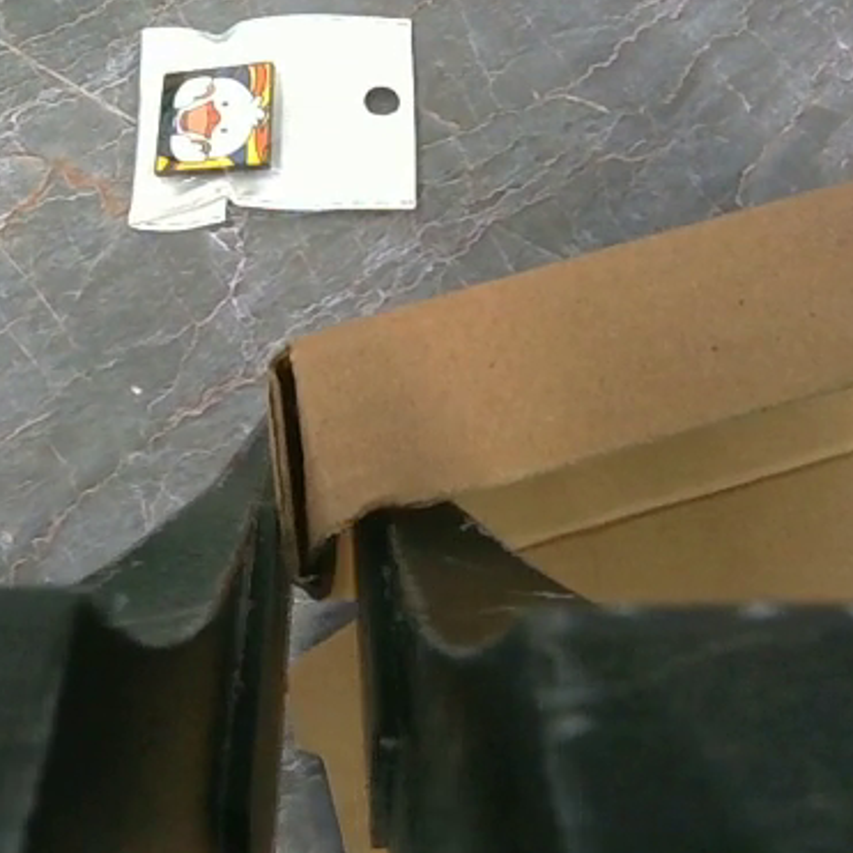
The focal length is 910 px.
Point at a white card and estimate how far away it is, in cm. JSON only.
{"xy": [277, 123], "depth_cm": 20.1}
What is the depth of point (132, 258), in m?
0.201
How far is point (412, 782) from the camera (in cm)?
6.3
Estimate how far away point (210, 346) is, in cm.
19.3
